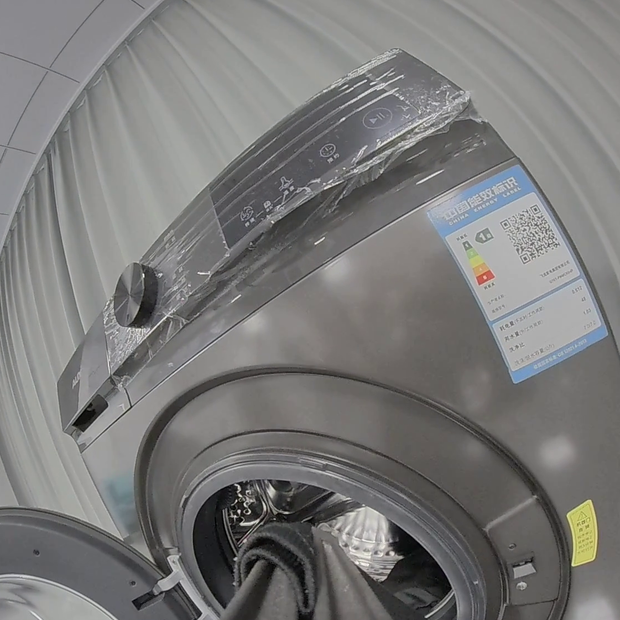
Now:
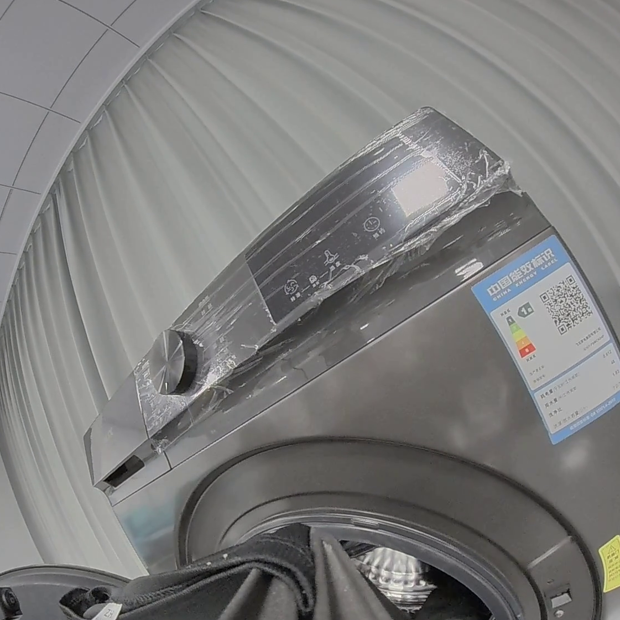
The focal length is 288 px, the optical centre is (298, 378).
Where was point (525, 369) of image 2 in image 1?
[482, 297]
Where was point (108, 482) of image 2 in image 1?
[76, 426]
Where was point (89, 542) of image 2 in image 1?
[73, 505]
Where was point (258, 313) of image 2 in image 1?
[214, 240]
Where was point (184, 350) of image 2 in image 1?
[145, 281]
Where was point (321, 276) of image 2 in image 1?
[275, 201]
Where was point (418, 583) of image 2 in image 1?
[388, 553]
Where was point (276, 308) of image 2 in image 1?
[231, 235]
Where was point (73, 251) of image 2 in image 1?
[64, 211]
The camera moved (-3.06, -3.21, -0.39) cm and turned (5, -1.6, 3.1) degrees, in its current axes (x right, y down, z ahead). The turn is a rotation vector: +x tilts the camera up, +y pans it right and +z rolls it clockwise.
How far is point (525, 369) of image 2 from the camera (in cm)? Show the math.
Match in image 1: (482, 297)
Lens distortion: too large to triangulate
Depth by eye ≈ 14.2 cm
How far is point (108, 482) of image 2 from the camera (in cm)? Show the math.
Match in image 1: (76, 426)
Lens distortion: too large to triangulate
Depth by eye ≈ 35.6 cm
